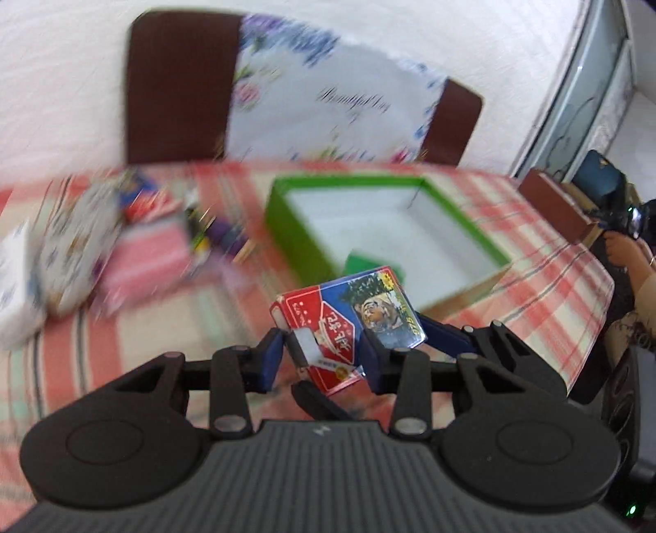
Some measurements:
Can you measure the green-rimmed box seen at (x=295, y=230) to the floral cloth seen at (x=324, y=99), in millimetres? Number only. 322
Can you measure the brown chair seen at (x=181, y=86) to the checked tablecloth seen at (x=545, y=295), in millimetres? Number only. 725
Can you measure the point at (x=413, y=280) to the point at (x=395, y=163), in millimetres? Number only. 400
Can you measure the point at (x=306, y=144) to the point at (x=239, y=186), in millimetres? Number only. 187
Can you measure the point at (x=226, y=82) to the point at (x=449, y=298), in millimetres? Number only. 428
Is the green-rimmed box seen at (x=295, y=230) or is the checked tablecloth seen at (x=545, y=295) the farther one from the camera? checked tablecloth
